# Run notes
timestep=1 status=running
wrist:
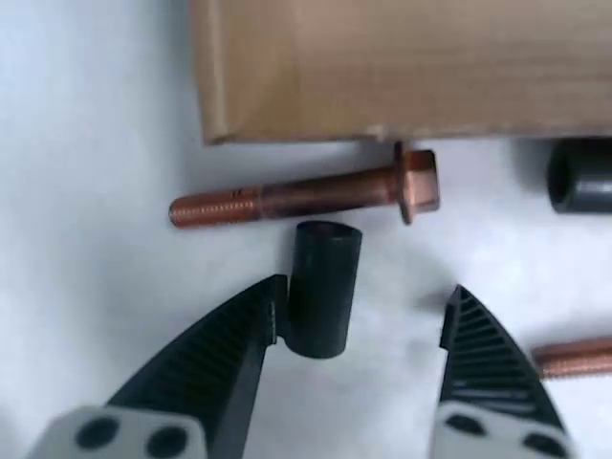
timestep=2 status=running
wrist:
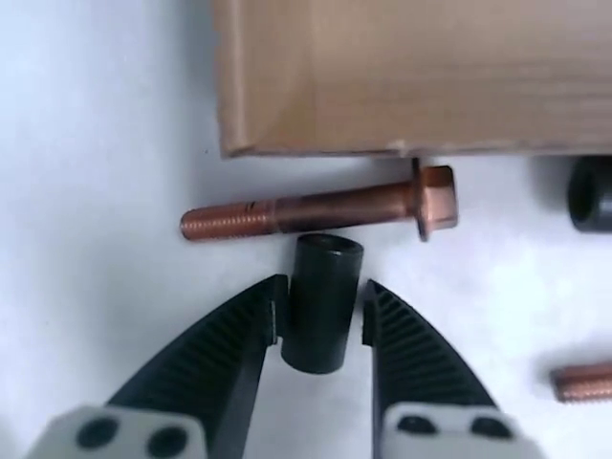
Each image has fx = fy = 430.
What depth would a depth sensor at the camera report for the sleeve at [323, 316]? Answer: Approximately 11.4 cm.
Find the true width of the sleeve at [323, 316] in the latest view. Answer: I'd estimate 1.8 cm.
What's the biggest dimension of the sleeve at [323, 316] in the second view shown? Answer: I'd guess 3.9 cm.
